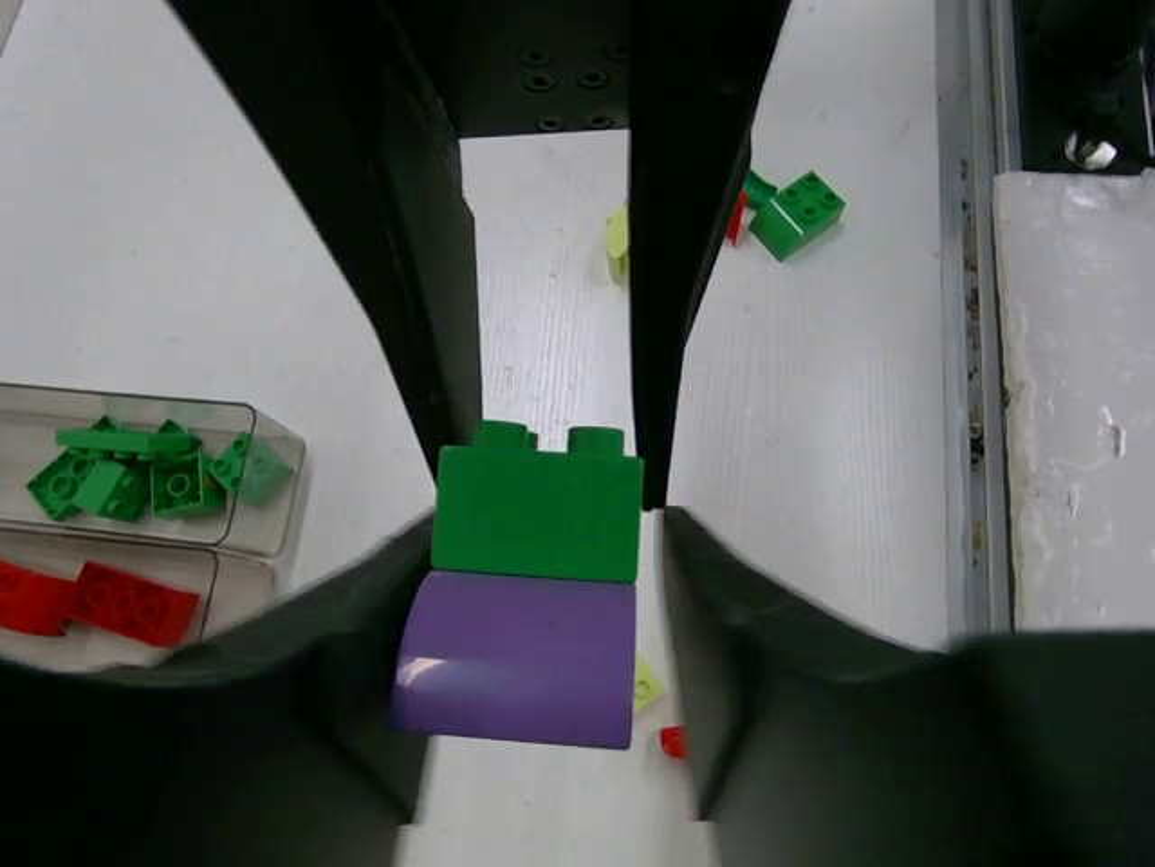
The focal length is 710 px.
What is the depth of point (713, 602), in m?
0.09
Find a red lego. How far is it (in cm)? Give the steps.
Position in the image: (114, 600)
Edges: (76, 589), (188, 623)
Span in pixels = √((188 − 76)² + (623 − 589)²) = 117 px
Actual span ≈ 6.6 cm
Distance = focal length × actual span / span in pixels = 710 × 6.6 / 117 = 40.1 cm
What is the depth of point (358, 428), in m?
0.43
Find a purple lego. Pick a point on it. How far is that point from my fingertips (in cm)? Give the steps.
Where the fingertips would meet: at (554, 520), depth ≈ 14.9 cm
Purple lego: at (508, 658), depth ≈ 9.2 cm
Ahead = object depth − fingertip depth = 9.2 − 14.9 = -5.7 cm
Right of the fingertips ≈ -0.4 cm
Down from the fingertips ≈ 1.2 cm
Straight-line distance = √(ahead² + right² + down²) = √((-5.7)² + (-0.4)² + 1.2²) = 5.8 cm
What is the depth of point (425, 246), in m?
0.11
